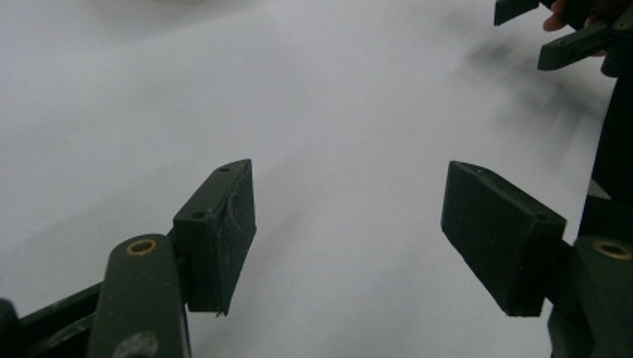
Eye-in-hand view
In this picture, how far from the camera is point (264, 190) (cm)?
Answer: Estimated at 16.7 centimetres.
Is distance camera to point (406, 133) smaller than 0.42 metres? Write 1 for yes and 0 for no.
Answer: 1
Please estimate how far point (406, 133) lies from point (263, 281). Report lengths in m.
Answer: Estimated: 0.141 metres.
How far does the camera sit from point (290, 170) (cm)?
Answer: 17.8 centimetres, roughly.
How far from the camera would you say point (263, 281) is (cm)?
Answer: About 14.5 centimetres from the camera.
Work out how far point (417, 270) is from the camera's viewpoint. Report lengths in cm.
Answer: Roughly 17.7 centimetres.
